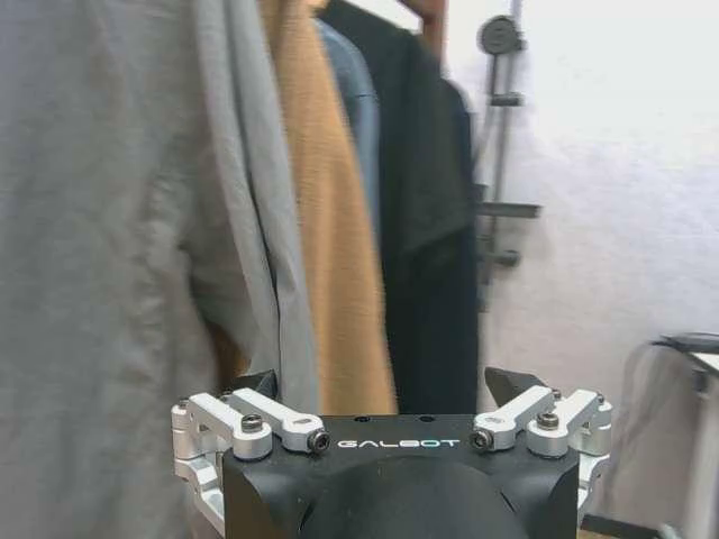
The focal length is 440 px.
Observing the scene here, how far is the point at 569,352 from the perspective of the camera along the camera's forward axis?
1570 mm

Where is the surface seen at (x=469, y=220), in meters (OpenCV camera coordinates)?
(0.110, -0.056, 0.455)

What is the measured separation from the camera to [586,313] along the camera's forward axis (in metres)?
1.542

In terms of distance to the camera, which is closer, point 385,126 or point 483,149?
point 385,126

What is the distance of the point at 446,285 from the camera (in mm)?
469

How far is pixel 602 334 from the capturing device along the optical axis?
5.030ft

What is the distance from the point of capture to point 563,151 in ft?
4.972

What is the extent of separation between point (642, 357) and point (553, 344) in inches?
10.98

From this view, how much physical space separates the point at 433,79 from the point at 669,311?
1.434m

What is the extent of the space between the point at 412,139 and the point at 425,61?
7.8cm

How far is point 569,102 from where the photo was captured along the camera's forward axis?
4.905 ft

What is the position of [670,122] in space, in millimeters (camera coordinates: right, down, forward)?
(992, -491, 1418)

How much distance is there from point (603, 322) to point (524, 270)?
0.320m

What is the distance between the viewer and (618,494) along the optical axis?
5.088ft

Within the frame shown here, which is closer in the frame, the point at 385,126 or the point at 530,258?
the point at 385,126

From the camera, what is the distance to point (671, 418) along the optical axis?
1.475 meters

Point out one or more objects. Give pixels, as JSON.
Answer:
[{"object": "hanging clothes", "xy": [383, 387]}, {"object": "grey garment", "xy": [101, 224]}]

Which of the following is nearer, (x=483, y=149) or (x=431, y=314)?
(x=431, y=314)
